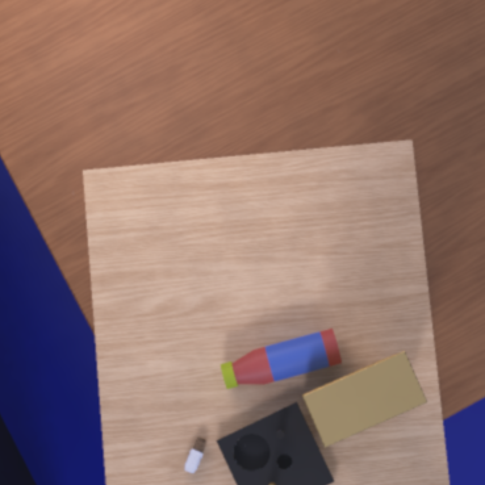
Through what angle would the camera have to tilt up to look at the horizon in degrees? 80°
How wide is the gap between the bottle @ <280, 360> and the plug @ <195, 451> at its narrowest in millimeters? 64 millimetres
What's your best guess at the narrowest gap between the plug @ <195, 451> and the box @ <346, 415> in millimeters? 122 millimetres
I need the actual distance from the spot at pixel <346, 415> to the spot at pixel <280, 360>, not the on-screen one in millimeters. 192 millimetres
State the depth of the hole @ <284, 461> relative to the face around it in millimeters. 12 millimetres
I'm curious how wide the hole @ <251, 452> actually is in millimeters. 43 millimetres
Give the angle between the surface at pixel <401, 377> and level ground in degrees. 0°
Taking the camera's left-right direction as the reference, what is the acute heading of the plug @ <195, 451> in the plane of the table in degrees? 67°
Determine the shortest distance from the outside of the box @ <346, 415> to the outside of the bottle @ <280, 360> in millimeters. 15 millimetres
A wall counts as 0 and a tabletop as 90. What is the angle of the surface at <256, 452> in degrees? 90°
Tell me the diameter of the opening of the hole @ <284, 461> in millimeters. 18 millimetres
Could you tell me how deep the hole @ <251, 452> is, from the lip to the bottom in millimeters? 15 millimetres
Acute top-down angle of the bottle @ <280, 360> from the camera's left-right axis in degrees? 15°
